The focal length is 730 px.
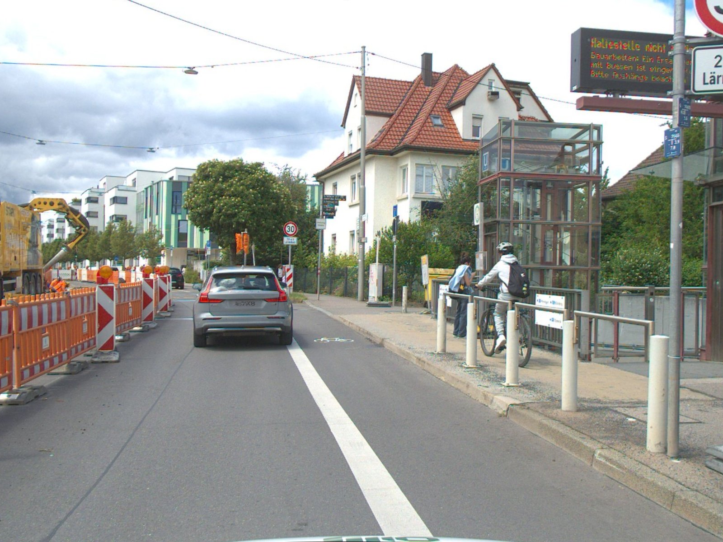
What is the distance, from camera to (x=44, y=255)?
32.4 meters

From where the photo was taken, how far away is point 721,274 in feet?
35.1

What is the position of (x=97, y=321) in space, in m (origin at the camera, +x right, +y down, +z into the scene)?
(-4.34, 0.79, 11.91)

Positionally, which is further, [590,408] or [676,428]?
[590,408]

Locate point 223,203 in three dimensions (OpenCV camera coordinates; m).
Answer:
(-7.50, -3.49, 39.27)

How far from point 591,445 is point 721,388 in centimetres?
333

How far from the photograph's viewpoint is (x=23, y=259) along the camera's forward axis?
1104 inches

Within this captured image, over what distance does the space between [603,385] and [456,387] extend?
66.9 inches

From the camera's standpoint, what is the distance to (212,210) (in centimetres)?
4016

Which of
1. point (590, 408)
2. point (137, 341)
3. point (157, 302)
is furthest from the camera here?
point (157, 302)

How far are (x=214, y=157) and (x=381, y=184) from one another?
10.1 metres

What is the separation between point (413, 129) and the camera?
132ft

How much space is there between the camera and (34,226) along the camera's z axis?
99.2ft

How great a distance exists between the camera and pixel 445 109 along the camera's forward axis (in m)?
40.9

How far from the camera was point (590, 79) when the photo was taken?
22.6ft

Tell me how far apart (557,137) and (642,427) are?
1489 centimetres

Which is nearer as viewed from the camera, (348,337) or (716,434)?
(716,434)

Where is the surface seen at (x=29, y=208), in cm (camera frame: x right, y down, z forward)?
(-1523, -273, 3309)

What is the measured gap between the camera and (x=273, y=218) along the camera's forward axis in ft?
135

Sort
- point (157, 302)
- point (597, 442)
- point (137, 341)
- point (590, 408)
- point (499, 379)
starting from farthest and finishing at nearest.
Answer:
point (157, 302), point (137, 341), point (499, 379), point (590, 408), point (597, 442)

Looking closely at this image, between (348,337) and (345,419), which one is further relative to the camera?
(348,337)

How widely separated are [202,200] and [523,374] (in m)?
32.9

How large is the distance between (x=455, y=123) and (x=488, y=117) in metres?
1.80
